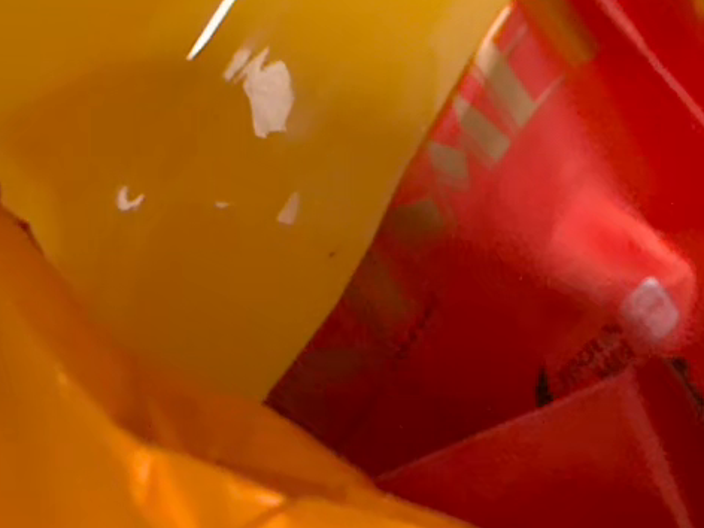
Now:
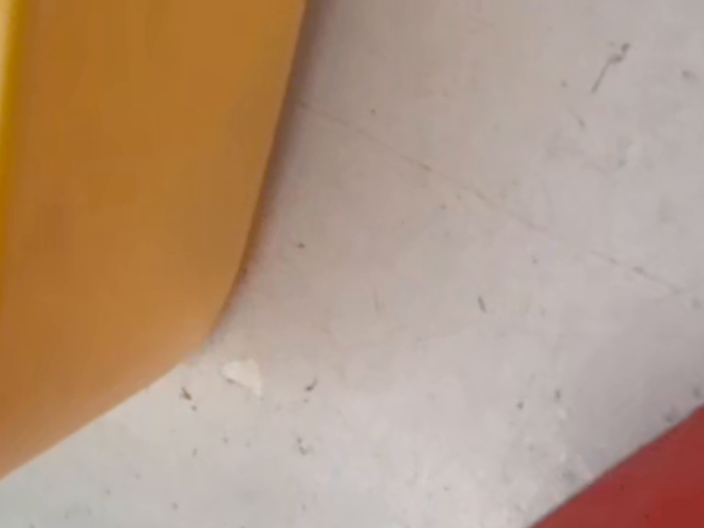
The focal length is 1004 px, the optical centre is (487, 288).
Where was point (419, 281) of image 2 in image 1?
out of view
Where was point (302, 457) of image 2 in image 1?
out of view
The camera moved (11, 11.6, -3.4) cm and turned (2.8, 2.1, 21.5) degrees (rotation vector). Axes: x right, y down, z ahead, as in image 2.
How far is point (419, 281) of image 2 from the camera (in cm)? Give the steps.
Match in image 1: out of view, so can't triangulate
Depth by eye ≈ 13.6 cm
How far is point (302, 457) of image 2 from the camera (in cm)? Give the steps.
Match in image 1: out of view, so can't triangulate
Depth by eye ≈ 15.1 cm
